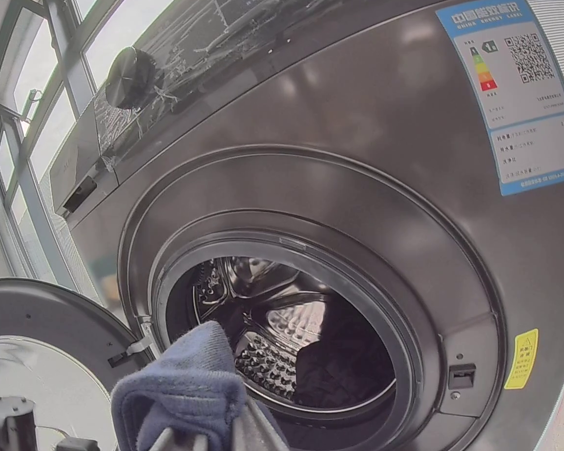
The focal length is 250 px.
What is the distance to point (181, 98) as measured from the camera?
18.2 centimetres

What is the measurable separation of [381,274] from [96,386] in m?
0.388

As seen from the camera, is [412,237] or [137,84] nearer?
[412,237]

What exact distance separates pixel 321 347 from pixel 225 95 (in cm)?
42.8

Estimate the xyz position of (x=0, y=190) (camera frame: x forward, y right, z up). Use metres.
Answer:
(1.944, -3.435, 0.604)

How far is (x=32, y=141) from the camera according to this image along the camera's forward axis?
1.495 meters

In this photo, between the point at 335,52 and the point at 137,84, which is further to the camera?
the point at 137,84

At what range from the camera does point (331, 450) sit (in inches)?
9.74

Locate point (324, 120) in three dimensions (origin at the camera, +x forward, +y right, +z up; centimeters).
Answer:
(16.0, 2.8, 6.6)

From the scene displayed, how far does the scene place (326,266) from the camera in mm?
188

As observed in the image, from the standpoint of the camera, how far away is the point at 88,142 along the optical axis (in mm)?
245

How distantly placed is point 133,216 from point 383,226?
0.246m

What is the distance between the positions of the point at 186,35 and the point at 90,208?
0.824 feet

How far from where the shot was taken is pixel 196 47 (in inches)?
6.53

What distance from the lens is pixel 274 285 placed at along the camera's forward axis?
557 mm

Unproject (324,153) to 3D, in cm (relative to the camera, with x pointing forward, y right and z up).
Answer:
(16.7, 2.8, 4.7)

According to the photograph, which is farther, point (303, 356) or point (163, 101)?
point (303, 356)

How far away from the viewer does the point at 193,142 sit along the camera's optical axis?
195 mm

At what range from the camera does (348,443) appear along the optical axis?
24.5 centimetres

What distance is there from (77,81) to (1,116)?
153.1 centimetres

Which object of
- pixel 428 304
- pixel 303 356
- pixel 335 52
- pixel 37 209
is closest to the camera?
pixel 335 52

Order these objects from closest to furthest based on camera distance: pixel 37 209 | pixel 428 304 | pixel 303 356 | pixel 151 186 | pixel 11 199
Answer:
pixel 428 304 < pixel 151 186 < pixel 303 356 < pixel 37 209 < pixel 11 199

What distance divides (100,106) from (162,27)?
11.9 centimetres
